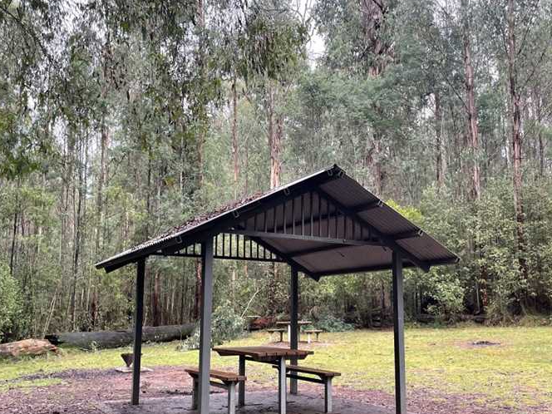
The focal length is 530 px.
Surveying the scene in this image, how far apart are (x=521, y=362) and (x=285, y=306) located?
10.1 metres

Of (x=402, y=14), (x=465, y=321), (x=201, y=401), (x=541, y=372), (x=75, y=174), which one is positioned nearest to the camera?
(x=201, y=401)

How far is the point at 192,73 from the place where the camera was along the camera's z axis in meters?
5.75

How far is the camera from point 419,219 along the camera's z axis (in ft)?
65.2

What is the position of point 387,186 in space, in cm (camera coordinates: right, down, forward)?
(546, -98, 2623)

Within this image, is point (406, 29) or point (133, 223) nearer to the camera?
point (133, 223)

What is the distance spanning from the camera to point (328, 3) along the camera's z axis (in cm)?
2560

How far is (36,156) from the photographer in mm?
6118

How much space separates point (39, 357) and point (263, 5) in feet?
34.0

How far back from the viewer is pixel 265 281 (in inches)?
781

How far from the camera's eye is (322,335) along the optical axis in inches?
713

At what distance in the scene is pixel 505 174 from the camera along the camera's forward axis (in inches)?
904

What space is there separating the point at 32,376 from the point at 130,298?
7.81 metres

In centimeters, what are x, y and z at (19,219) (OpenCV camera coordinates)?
(-739, 35, 1511)

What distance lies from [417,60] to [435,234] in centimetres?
796

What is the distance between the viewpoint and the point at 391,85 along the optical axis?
78.1 ft

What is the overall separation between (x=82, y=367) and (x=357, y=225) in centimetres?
763

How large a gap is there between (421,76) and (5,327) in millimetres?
18689

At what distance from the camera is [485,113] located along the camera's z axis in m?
25.5

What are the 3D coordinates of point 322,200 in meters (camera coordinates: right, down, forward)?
(0.54, -0.07, 6.14)

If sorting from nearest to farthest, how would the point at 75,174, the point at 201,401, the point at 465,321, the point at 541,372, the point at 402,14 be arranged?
the point at 201,401 → the point at 541,372 → the point at 75,174 → the point at 465,321 → the point at 402,14

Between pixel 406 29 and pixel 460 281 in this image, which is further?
pixel 406 29

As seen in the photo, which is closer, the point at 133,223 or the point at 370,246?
the point at 370,246
